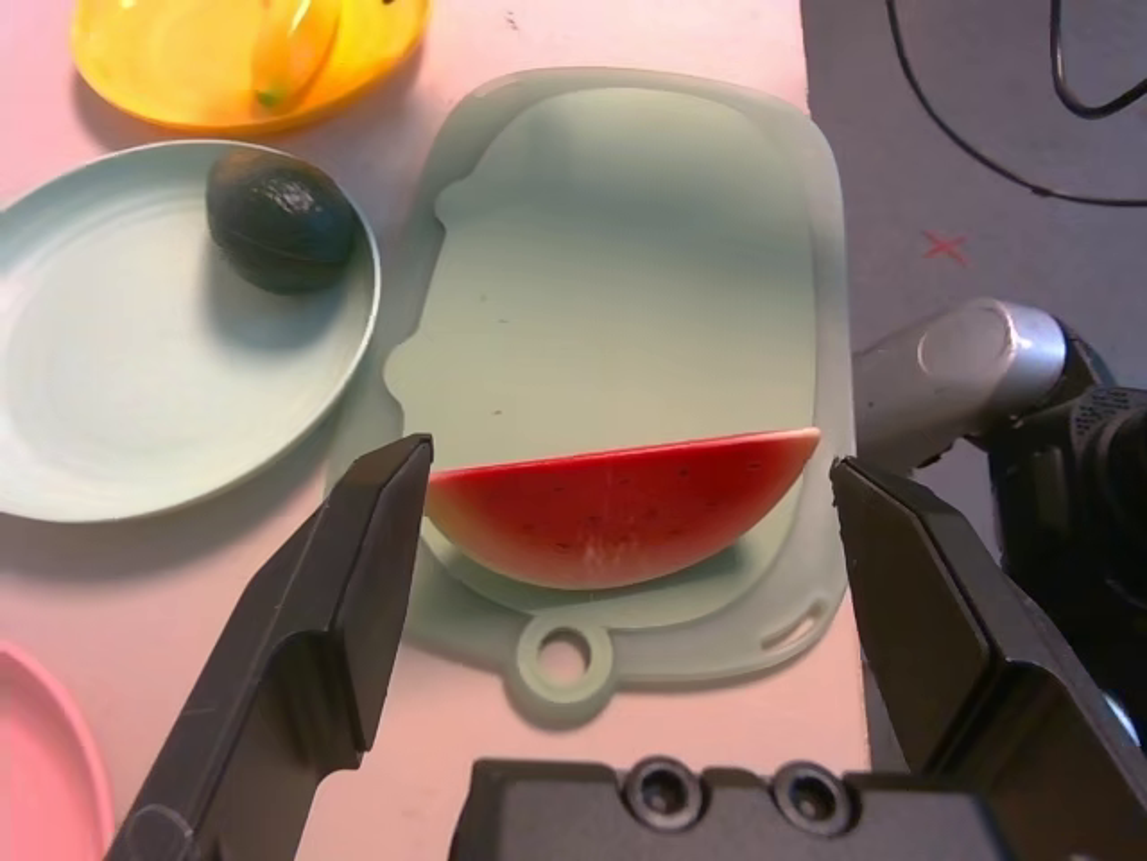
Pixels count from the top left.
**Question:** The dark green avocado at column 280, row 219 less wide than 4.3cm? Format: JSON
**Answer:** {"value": false}

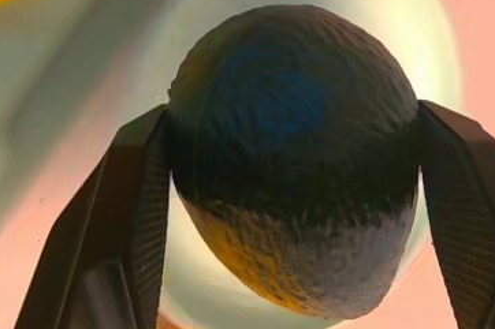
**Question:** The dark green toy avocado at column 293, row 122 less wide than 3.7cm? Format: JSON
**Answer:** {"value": false}

